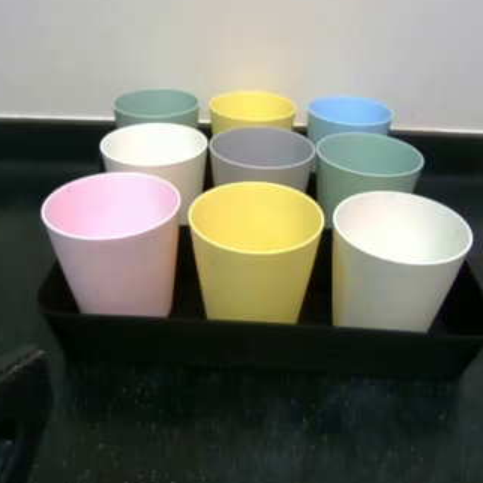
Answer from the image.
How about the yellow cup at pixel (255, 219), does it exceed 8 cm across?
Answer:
no
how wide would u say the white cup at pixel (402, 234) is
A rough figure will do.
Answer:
~6 cm
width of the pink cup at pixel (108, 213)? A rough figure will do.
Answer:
~7 cm
